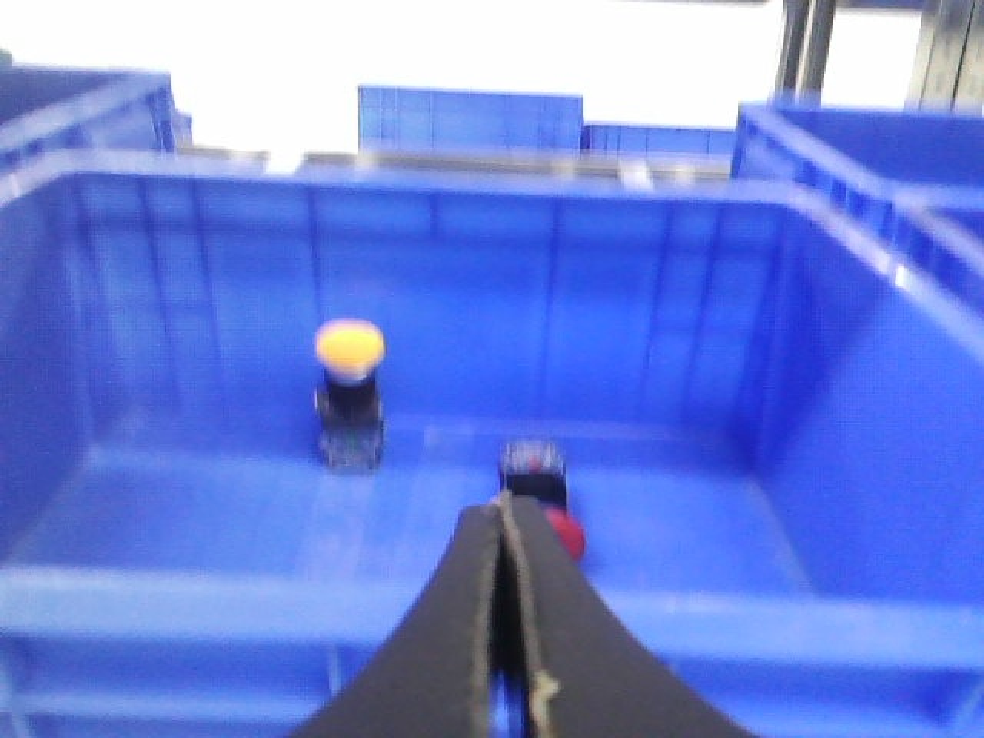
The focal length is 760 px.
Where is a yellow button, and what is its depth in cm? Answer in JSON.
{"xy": [349, 351], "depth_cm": 41.7}
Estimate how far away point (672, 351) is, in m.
0.466
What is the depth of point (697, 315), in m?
0.455
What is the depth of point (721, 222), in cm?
43.0
